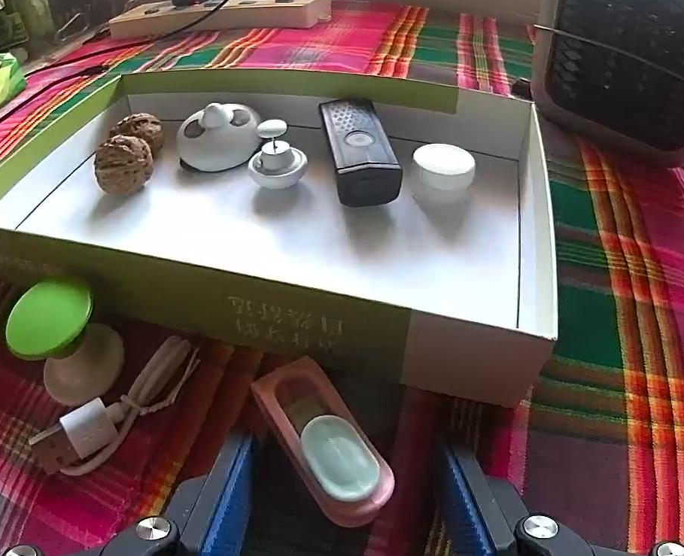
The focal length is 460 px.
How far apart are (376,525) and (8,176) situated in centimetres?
22.4

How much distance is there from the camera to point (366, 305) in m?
0.113

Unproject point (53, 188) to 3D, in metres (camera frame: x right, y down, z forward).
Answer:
(-0.158, -0.053, 0.217)

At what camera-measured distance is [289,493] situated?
0.115m

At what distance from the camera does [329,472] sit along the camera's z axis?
98 mm

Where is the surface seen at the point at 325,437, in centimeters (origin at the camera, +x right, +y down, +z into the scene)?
(-0.4, 3.7, 10.4)

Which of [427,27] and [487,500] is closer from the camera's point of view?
[487,500]

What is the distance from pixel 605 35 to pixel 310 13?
29.1cm

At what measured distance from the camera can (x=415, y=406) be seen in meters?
0.133

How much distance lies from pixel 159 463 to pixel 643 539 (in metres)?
0.146

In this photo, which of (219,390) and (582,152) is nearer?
(219,390)

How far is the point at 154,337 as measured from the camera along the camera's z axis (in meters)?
0.151

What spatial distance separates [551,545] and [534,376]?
0.180ft

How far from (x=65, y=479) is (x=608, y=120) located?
30.8cm

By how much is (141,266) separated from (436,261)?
10.5 centimetres

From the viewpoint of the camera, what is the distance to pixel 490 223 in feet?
0.616

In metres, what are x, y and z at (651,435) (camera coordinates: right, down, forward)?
(0.102, 0.049, 0.121)

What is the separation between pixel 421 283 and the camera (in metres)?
0.165

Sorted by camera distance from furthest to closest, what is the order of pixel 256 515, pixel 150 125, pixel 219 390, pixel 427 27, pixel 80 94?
pixel 427 27, pixel 80 94, pixel 150 125, pixel 219 390, pixel 256 515

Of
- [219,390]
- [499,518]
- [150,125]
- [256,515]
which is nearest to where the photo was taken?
[499,518]

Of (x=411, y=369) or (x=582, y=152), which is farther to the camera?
(x=582, y=152)

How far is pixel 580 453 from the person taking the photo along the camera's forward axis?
11.9 cm

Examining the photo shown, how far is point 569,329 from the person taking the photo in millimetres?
151
